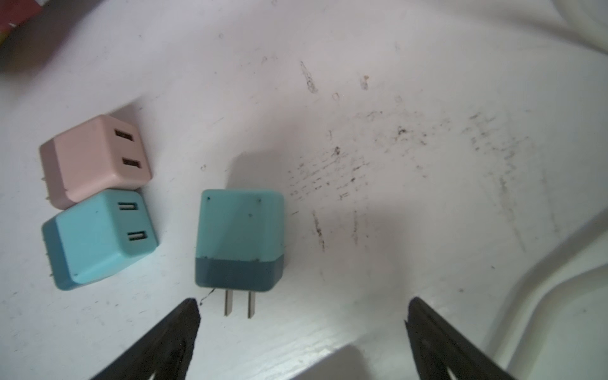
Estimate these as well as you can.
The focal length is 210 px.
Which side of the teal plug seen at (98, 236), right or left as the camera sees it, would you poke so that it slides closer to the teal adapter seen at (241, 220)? left
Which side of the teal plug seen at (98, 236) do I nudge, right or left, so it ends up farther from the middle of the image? right
